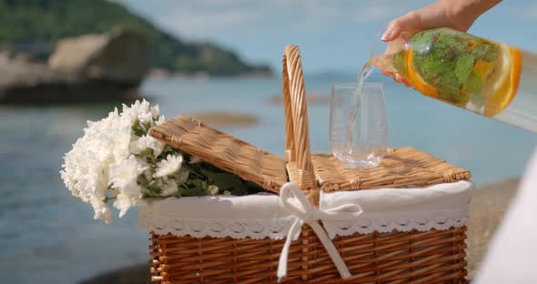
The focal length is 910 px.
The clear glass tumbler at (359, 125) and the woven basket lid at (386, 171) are 72 mm apart.
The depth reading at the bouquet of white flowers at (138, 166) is 1096 mm.
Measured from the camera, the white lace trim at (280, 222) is 1109 mm away.
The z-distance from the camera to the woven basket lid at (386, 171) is 1199 mm.
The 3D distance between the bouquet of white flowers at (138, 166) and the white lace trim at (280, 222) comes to 185 mm.
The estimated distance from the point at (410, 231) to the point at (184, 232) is 285 mm.
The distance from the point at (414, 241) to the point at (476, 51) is 253 mm.
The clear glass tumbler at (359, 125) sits 1215 mm from the camera.
